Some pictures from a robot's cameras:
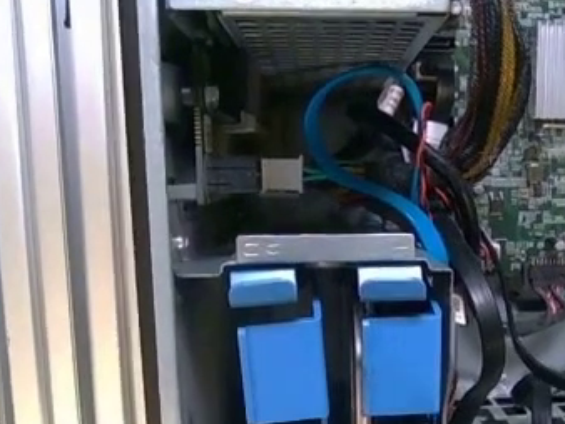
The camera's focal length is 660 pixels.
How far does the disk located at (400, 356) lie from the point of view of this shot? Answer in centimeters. ~16.3 centimeters
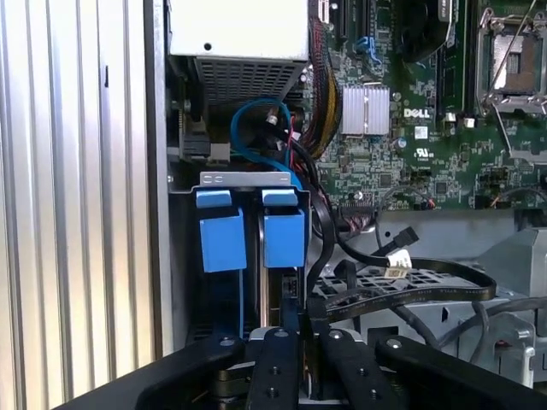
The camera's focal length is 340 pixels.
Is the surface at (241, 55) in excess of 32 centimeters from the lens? no
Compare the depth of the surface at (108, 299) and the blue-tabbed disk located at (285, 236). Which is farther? the surface at (108, 299)
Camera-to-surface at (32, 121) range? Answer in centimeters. ~28.7 centimeters
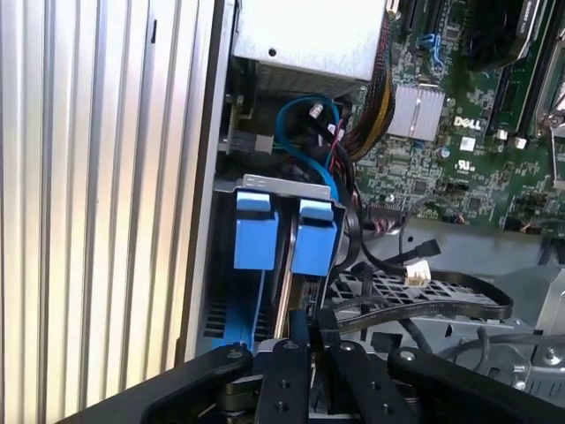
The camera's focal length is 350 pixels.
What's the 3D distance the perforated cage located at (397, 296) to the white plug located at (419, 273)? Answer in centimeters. ~3.0 centimeters
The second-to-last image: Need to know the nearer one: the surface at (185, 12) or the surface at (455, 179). the surface at (185, 12)
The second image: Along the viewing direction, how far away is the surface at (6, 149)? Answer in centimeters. ~28.5 centimeters
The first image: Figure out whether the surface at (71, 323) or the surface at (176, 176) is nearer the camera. the surface at (176, 176)
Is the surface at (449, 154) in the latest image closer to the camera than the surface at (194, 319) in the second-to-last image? no
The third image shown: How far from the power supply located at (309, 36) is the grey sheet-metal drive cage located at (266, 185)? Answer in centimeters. ~6.8 centimeters
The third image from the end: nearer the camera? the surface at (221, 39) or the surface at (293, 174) the surface at (221, 39)
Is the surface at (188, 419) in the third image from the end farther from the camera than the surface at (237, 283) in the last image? no
